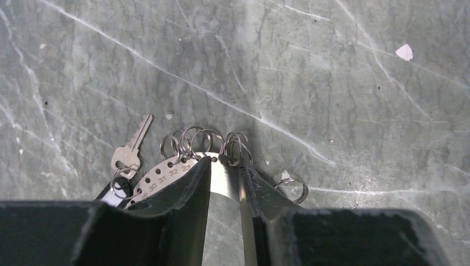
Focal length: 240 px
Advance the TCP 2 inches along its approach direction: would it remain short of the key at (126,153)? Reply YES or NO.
NO
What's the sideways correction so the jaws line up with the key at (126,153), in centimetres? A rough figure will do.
left: 8 centimetres
